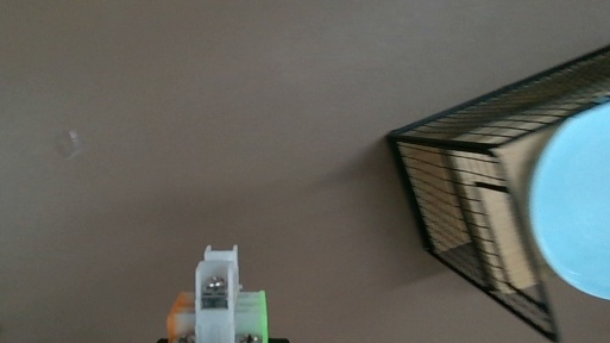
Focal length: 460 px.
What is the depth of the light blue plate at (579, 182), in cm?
39.9
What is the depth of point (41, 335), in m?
0.589
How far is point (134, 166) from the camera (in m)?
0.555
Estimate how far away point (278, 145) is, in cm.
55.2
